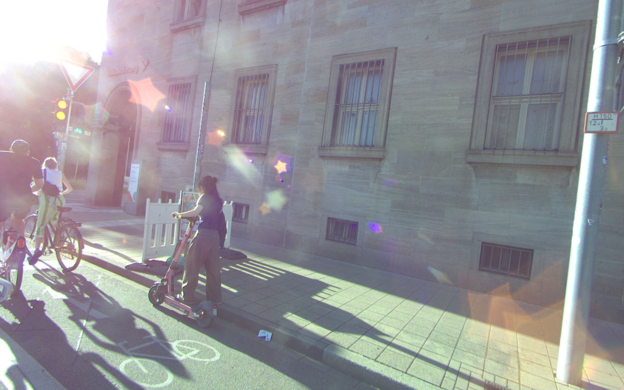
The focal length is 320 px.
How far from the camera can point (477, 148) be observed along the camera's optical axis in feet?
20.2

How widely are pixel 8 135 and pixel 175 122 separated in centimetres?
3483

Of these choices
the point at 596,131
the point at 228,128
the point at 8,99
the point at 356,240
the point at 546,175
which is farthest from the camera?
the point at 8,99

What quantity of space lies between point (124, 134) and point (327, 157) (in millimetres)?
11146

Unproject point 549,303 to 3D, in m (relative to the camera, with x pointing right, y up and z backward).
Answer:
(4.00, -1.63, -5.44)

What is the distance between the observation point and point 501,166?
5.90 meters

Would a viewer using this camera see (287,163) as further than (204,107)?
Yes

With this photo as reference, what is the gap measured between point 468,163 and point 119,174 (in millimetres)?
14400

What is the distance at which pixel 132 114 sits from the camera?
14657 mm

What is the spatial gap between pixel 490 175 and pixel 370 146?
2.56 meters

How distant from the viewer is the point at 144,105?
477 inches

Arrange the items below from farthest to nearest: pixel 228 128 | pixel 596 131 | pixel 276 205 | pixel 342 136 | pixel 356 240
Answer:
1. pixel 228 128
2. pixel 276 205
3. pixel 342 136
4. pixel 356 240
5. pixel 596 131

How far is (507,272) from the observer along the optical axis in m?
5.88

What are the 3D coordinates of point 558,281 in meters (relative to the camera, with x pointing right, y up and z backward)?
(4.15, -1.27, -5.43)

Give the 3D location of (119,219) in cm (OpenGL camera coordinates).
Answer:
(-632, -49, -1043)

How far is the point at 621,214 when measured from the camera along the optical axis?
5.01 m

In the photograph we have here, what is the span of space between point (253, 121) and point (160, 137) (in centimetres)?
440

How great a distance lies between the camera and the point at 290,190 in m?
8.40

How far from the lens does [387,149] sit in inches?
279

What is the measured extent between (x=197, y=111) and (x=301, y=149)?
444 cm

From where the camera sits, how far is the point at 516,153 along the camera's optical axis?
226 inches

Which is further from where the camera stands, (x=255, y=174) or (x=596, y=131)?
(x=255, y=174)

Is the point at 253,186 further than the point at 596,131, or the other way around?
the point at 253,186
